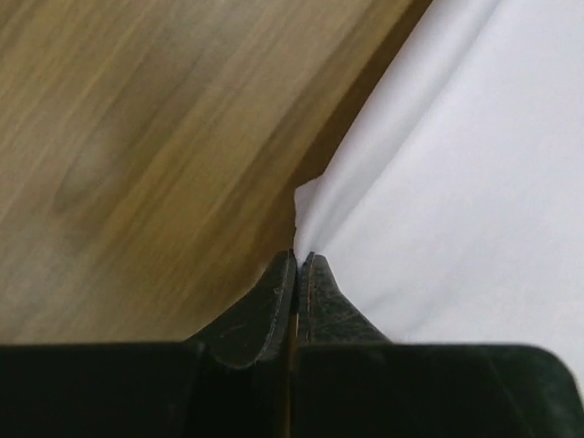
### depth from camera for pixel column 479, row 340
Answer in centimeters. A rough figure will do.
Looks like 20 centimeters.

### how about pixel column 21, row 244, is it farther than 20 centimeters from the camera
no

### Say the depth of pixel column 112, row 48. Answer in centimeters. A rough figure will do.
15 centimeters.

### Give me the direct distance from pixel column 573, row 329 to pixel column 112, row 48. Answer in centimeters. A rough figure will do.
~24 centimeters

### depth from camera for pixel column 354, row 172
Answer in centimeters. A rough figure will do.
Maybe 16 centimeters.

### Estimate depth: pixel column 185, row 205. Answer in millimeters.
Approximately 165 millimeters.

